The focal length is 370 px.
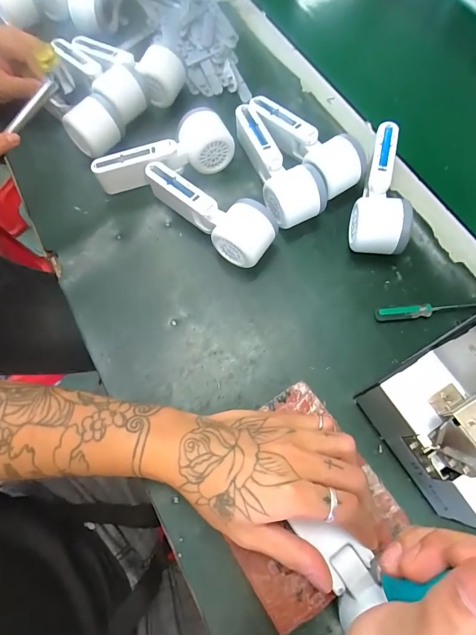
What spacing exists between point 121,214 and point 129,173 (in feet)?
0.16

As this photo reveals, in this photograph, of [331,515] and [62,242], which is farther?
[62,242]

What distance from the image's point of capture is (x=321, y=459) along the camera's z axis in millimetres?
261

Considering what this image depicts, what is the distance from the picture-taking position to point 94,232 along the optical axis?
0.44 meters

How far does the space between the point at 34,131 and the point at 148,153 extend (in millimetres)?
182

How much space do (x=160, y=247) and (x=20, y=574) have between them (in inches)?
13.91

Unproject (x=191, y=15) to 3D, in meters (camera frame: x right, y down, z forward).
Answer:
(-0.076, -0.490, 0.595)

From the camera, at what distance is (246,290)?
0.41m

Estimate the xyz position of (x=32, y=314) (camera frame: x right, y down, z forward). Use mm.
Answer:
(-304, -4, 543)

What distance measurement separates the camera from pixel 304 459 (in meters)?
0.26

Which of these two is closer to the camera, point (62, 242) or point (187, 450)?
point (187, 450)

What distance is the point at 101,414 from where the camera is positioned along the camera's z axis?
0.29 metres

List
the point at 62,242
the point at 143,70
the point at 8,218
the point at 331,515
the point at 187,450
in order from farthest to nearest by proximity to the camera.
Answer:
the point at 8,218 > the point at 143,70 > the point at 62,242 > the point at 187,450 > the point at 331,515

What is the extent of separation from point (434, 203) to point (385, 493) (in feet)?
1.08

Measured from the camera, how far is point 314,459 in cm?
26.1

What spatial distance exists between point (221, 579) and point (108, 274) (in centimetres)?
32.4

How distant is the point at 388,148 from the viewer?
426 mm

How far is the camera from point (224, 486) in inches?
9.98

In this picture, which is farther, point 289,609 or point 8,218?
point 8,218

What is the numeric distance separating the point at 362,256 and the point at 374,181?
0.276ft

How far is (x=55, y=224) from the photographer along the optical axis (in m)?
0.44

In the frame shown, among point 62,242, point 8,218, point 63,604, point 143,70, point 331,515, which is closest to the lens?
point 331,515

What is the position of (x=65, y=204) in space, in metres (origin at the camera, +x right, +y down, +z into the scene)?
(-0.213, -0.139, 0.453)
